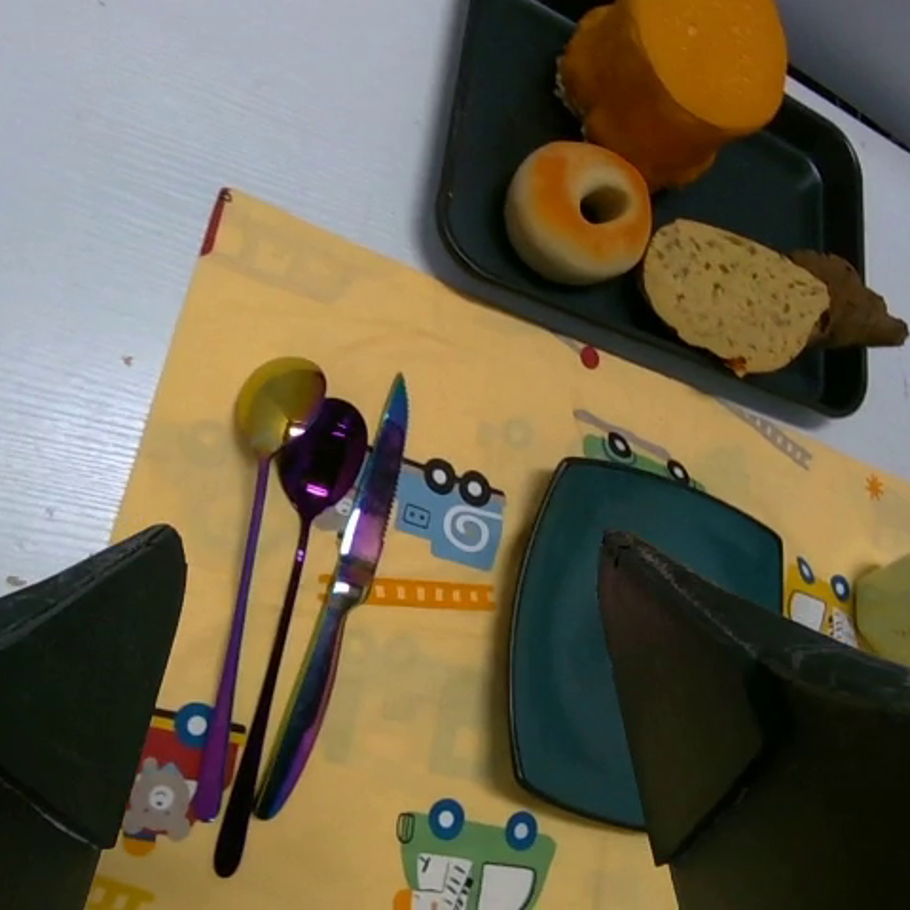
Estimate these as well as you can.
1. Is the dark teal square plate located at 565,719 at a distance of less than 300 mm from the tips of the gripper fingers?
Yes
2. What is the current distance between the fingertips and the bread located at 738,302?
Around 380 mm
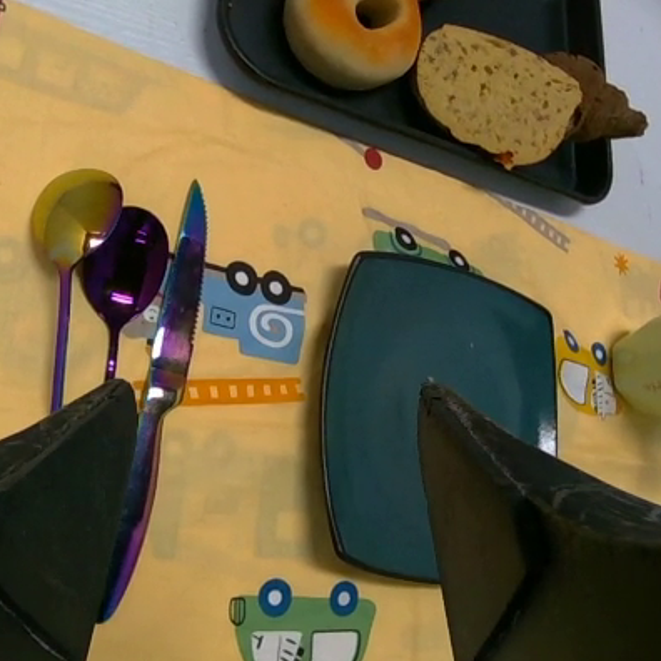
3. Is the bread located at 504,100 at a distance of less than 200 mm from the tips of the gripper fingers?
No
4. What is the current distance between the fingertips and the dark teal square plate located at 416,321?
Around 253 mm
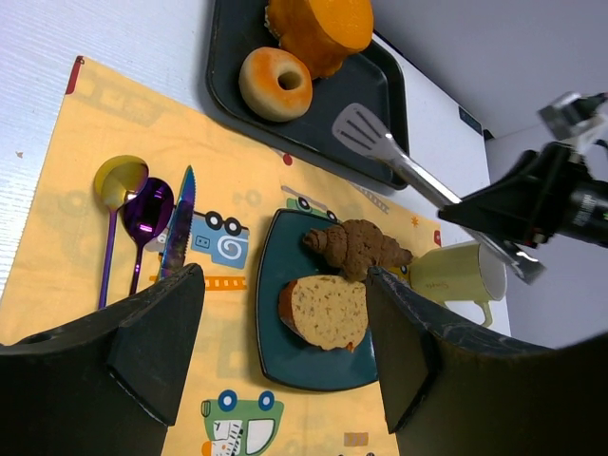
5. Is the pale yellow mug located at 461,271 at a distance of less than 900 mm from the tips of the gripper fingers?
Yes
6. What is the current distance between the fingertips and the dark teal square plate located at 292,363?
Around 240 mm
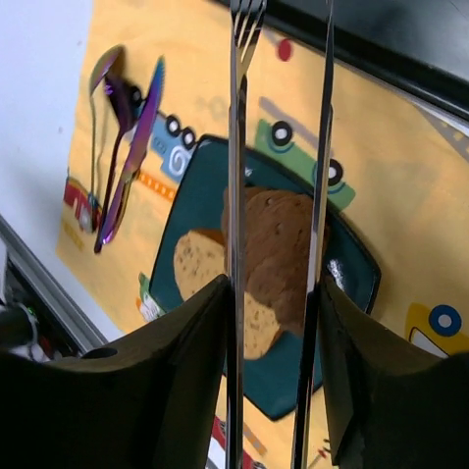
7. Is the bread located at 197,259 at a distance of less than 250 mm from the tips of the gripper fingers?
Yes
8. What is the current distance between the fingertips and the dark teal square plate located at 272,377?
Around 181 mm
